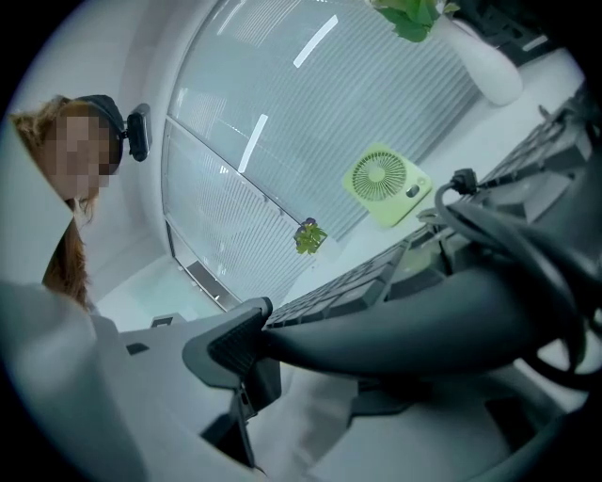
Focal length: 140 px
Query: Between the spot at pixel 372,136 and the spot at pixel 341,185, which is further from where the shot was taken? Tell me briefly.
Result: The spot at pixel 341,185, I'd say.
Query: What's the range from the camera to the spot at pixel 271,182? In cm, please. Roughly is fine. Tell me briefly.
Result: Estimated at 57 cm.
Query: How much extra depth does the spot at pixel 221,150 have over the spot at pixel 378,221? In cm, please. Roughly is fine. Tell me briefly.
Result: By about 34 cm.
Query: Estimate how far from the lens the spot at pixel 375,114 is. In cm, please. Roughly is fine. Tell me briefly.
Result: Roughly 32 cm from the viewpoint.
